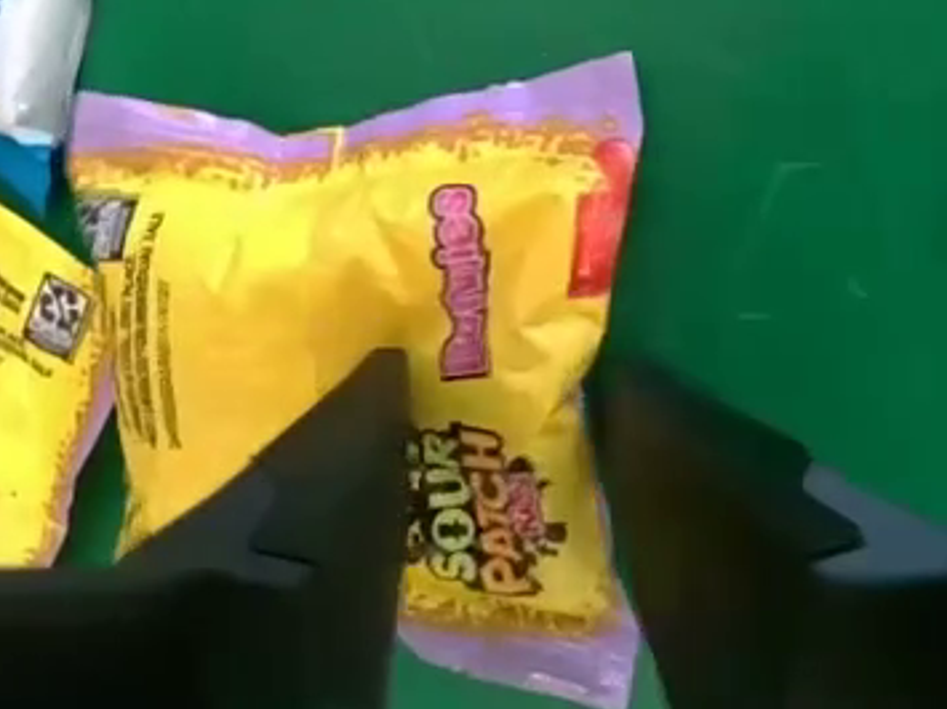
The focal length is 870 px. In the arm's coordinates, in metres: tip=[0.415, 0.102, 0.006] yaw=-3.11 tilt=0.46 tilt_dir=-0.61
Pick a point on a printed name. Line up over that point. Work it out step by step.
Printed name: at (460, 478)
Spot straight below the gripper: (518, 386)
Error right in the picture ≈ -0.004 m
Error up in the picture ≈ -0.009 m
Picture right, in the arm's axes = (cos(yaw), sin(yaw)) = (cos(-3.11), sin(-3.11)) = (-1.000, -0.032)
Picture up, in the arm's axes = (-sin(yaw), cos(yaw)) = (0.032, -1.000)
Move = error right × picture right + error up × picture up = -0.004 × (-1.000, -0.032) + (-0.009) × (0.032, -1.000) = (0.004, 0.009) m
Target = tip + move = (0.415, 0.102) + (0.004, 0.009) = (0.419, 0.111) m
Distance to move = √(0.004² + 0.009²) = 0.010 m
Lined up before the move (within 0.02 m)? 0.010 < 0.02, so yes
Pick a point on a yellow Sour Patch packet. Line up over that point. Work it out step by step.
Yellow Sour Patch packet: at (340, 265)
Spot straight below the gripper: (518, 386)
Error right in the picture ≈ -0.017 m
Error up in the picture ≈ 0.017 m
Picture right, in the arm's axes = (cos(yaw), sin(yaw)) = (cos(-3.11), sin(-3.11)) = (-1.000, -0.032)
Picture up, in the arm's axes = (-sin(yaw), cos(yaw)) = (0.032, -1.000)
Move = error right × picture right + error up × picture up = -0.017 × (-1.000, -0.032) + 0.017 × (0.032, -1.000) = (0.018, -0.016) m
Target = tip + move = (0.415, 0.102) + (0.018, -0.016) = (0.433, 0.086) m
Distance to move = √(0.018² + (-0.016)²) = 0.024 m
Lined up before the move (within 0.02 m)? 0.024 ≥ 0.02, so no
